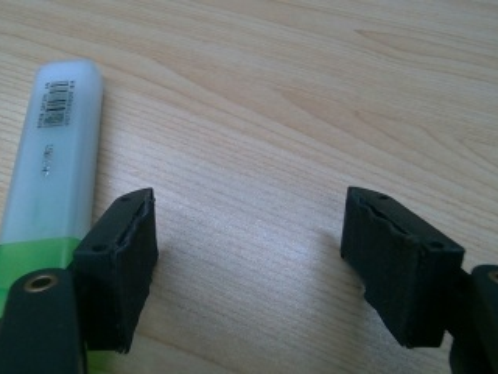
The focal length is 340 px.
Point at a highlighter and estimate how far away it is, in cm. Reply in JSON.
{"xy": [45, 225], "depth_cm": 9.4}
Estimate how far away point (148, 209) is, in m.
0.08
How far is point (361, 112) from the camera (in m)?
0.14
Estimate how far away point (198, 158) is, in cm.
12.6
